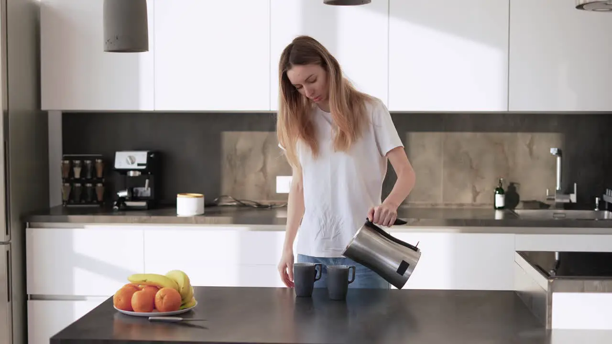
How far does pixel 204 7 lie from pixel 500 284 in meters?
1.97

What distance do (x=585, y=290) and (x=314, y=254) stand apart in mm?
852

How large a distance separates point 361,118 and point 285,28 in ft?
4.63

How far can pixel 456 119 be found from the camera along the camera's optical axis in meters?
3.78

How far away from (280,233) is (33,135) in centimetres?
142

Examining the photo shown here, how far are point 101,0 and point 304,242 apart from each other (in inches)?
77.2

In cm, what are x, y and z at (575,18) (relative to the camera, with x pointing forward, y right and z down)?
(334, 131, -74)

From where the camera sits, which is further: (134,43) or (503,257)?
(503,257)

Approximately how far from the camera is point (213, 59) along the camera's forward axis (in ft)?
11.4

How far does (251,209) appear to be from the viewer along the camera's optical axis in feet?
11.9

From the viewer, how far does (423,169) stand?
3.80 m

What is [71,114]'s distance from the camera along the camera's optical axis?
3.91m

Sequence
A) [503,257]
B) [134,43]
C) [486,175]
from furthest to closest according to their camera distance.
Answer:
[486,175] → [503,257] → [134,43]

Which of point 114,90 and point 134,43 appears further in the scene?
point 114,90

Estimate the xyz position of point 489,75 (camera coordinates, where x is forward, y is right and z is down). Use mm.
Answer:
(3389, 905, -477)

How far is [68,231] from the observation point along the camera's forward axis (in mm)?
3359

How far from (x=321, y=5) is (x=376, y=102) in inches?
53.8

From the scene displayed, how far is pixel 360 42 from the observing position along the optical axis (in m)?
3.42

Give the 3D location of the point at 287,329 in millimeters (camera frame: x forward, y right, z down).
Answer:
(1523, -41, 349)

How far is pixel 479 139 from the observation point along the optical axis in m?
3.78

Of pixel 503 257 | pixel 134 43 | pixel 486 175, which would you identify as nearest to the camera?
pixel 134 43

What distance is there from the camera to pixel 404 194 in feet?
6.79

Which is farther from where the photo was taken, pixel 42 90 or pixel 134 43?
pixel 42 90
